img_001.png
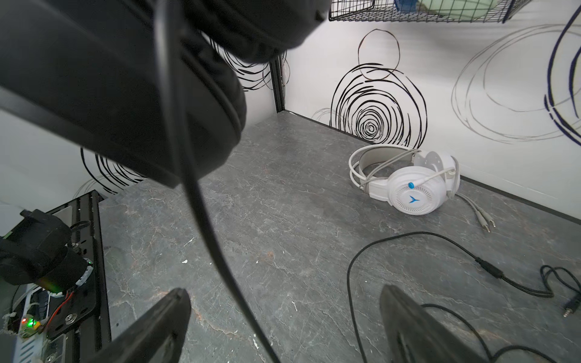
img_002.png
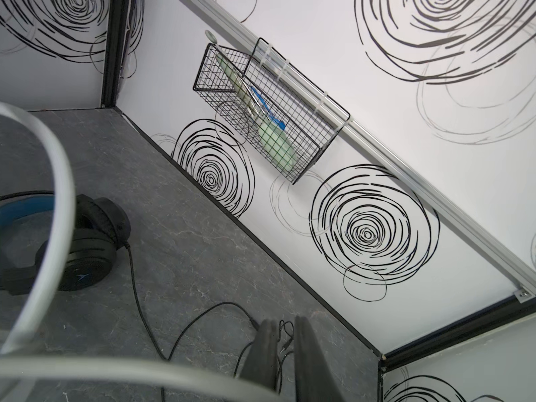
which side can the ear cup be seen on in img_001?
right
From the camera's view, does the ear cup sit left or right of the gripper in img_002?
left
